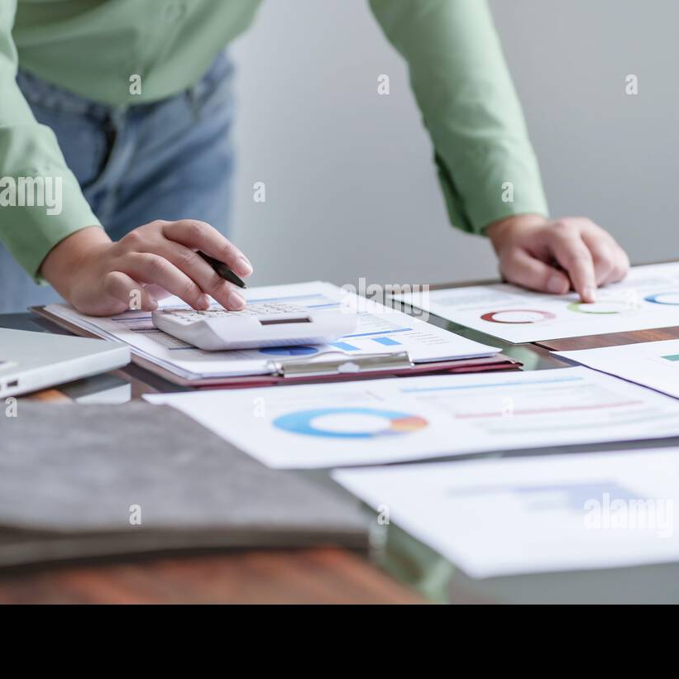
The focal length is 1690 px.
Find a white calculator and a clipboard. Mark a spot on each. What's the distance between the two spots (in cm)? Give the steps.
White calculator: pixel (255, 326), depth ≈ 106.7 cm
Clipboard: pixel (305, 366), depth ≈ 102.1 cm
Gap in the image plane ≈ 4.2 cm
Depth gap = 106.7 − 102.1 = 4.6 cm
Total distance = √(gap in the image plane² + depth gap²) = √(4.2² + 4.6²) = 6.2 cm
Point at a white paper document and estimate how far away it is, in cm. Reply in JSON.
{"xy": [437, 415], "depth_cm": 93.8}
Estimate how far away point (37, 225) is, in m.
1.20
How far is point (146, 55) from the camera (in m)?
1.47
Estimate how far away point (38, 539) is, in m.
0.74
